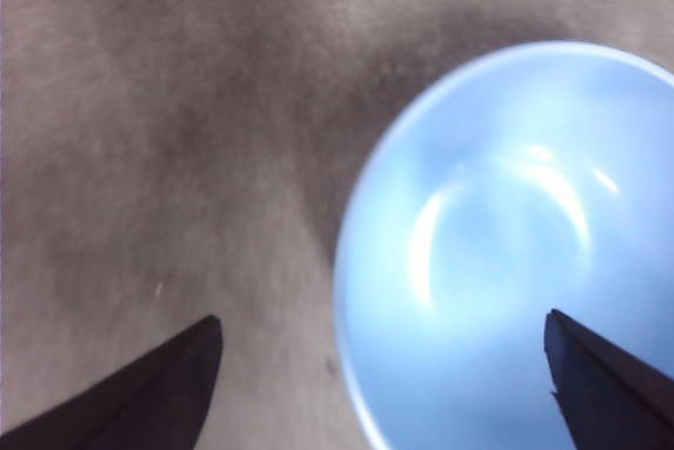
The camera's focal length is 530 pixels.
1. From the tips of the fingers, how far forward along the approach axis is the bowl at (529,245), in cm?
approx. 7.1 centimetres
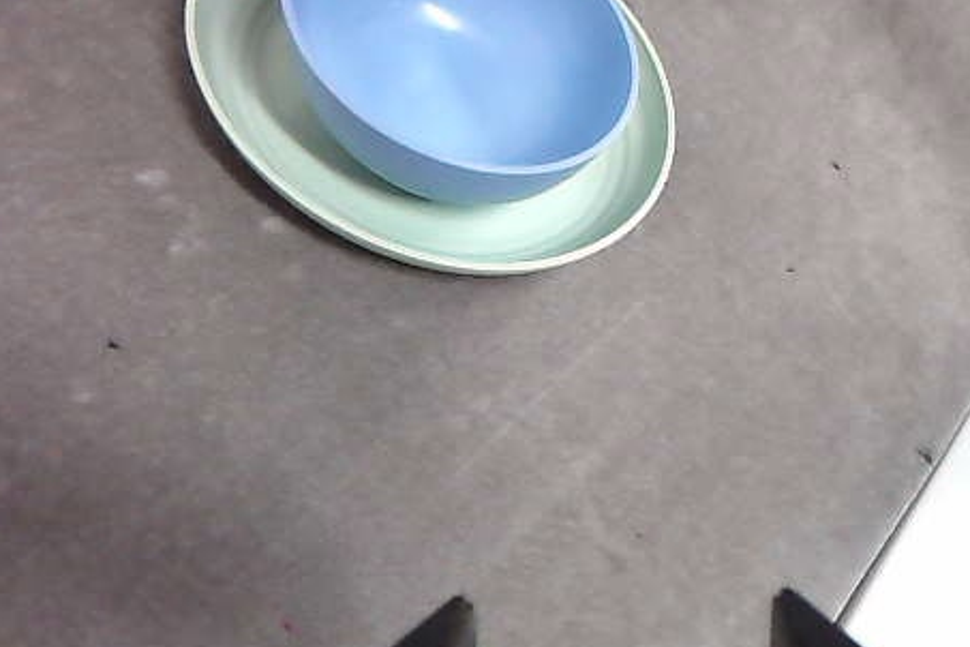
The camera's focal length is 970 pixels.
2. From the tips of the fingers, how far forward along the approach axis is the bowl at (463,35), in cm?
approx. 34.4 centimetres
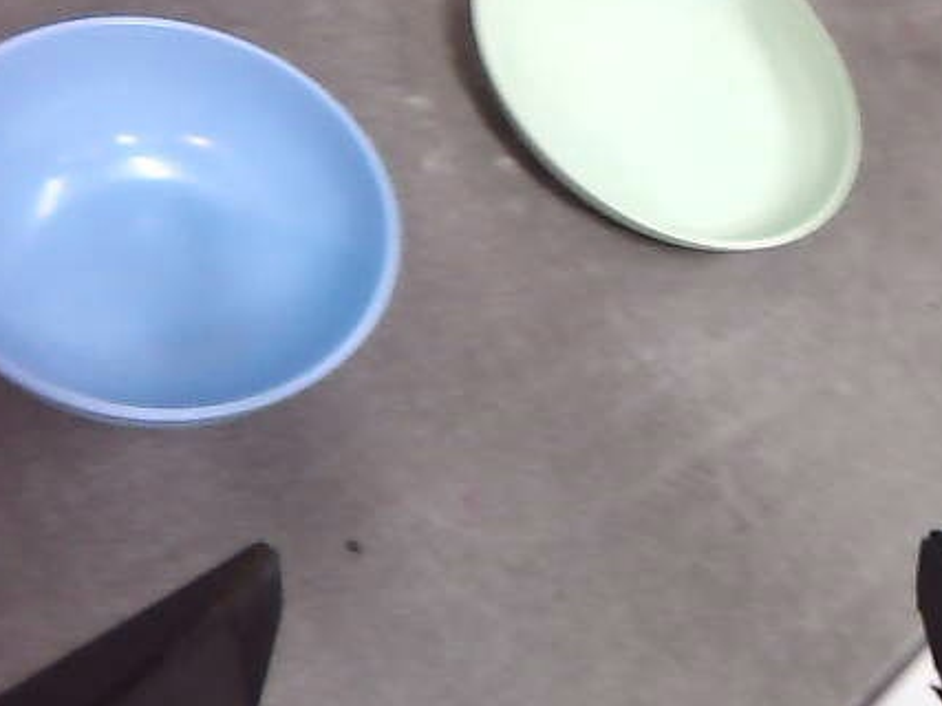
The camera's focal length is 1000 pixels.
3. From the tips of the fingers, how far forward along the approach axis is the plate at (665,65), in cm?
approx. 40.0 centimetres
